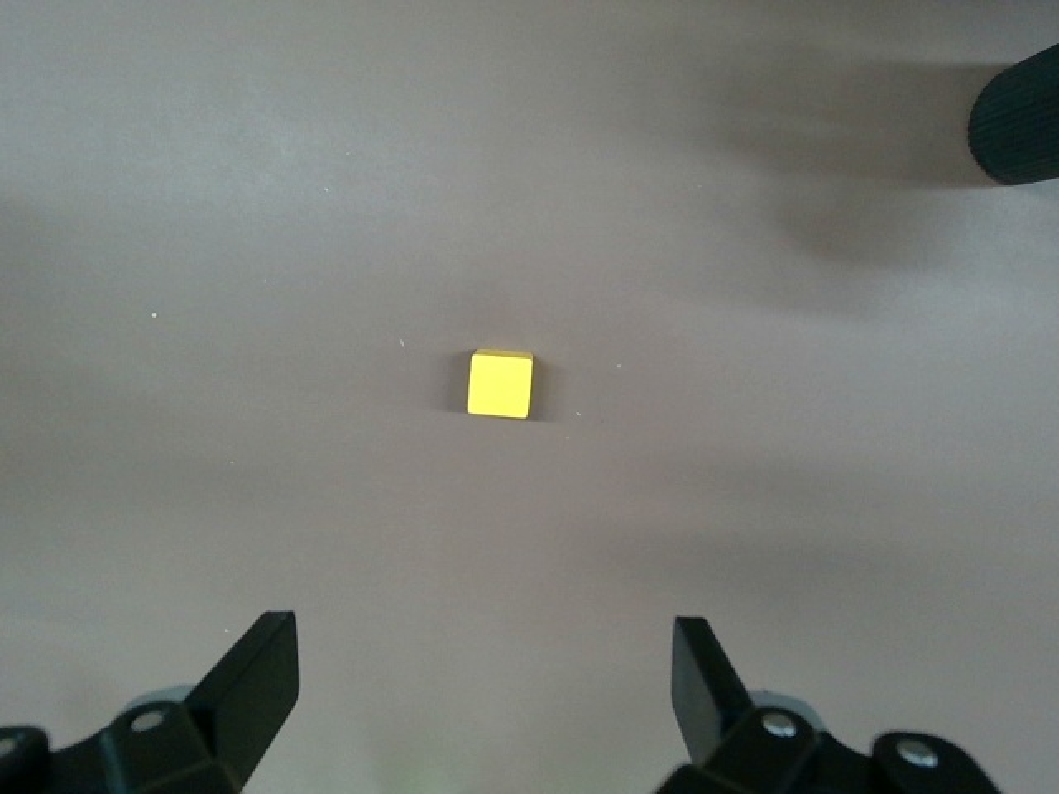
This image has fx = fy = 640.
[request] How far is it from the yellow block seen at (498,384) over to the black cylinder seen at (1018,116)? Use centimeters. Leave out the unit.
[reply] 43.8
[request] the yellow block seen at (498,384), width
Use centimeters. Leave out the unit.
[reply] 5.4
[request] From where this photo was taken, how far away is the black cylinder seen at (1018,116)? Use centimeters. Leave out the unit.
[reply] 46.9
